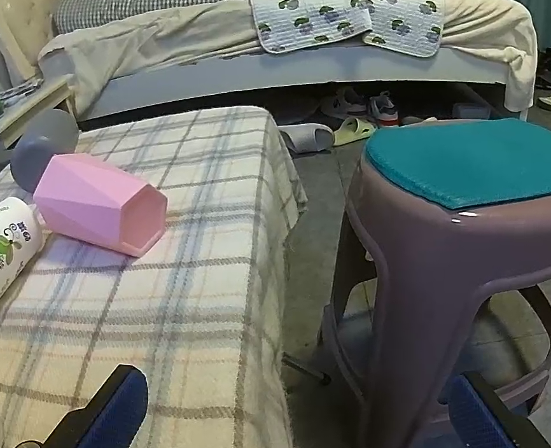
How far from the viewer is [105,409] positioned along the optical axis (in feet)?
0.27

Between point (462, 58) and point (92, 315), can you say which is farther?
point (462, 58)

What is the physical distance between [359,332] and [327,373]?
112 mm

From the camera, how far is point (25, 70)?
4.263 feet

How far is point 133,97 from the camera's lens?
4.575ft

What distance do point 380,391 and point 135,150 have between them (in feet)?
1.46

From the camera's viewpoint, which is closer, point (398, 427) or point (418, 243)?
point (418, 243)

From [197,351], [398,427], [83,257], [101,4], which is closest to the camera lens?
[197,351]

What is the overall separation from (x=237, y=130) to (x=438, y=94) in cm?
158.6

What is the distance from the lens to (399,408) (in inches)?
19.15

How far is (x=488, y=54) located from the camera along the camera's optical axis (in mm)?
1229

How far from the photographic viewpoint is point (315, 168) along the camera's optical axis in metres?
1.37

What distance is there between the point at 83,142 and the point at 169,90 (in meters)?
0.99

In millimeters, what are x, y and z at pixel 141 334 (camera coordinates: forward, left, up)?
(211, 78, -62)

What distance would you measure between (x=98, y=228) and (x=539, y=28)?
3.55 meters

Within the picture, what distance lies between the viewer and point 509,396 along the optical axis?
1.580 ft

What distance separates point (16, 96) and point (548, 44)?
361.3 centimetres

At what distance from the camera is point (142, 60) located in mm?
1328

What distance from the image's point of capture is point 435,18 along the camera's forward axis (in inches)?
46.61

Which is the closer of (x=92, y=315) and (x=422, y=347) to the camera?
(x=92, y=315)

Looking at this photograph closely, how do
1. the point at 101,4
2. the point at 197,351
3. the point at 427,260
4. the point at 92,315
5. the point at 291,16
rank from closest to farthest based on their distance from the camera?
the point at 197,351 < the point at 92,315 < the point at 427,260 < the point at 291,16 < the point at 101,4

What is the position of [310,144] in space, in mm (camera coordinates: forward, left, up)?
(1403, -123, 288)

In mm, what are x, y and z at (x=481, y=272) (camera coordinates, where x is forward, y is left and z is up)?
(357, -209, -45)
